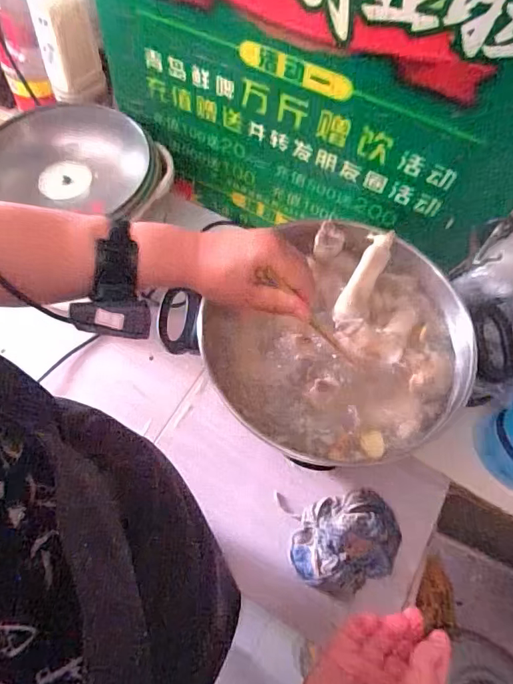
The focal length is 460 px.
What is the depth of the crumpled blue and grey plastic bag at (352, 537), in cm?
56.9
